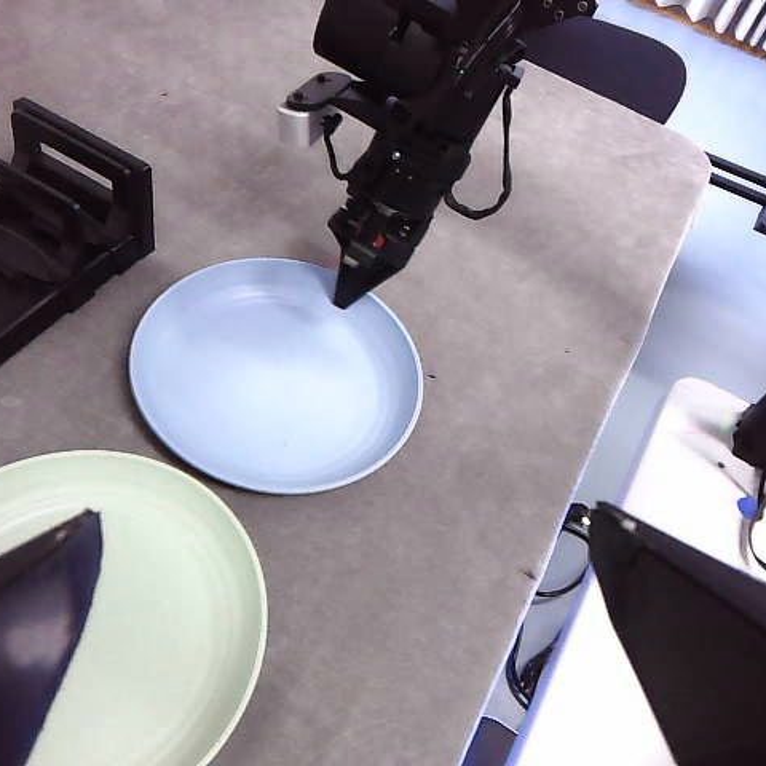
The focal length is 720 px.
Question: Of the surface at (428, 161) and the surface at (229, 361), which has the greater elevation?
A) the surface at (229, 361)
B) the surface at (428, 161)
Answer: B) the surface at (428, 161)

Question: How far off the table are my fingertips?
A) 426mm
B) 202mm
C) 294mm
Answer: C) 294mm

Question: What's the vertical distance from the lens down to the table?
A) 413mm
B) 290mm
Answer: A) 413mm

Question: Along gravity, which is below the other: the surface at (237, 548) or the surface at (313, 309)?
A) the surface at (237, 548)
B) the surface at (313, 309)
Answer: B) the surface at (313, 309)

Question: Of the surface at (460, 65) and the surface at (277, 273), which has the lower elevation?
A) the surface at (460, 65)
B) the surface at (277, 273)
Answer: B) the surface at (277, 273)

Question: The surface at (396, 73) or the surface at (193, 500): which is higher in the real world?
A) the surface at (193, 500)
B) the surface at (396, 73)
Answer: B) the surface at (396, 73)

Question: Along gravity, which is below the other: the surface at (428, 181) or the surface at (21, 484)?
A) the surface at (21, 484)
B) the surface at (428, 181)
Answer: A) the surface at (21, 484)

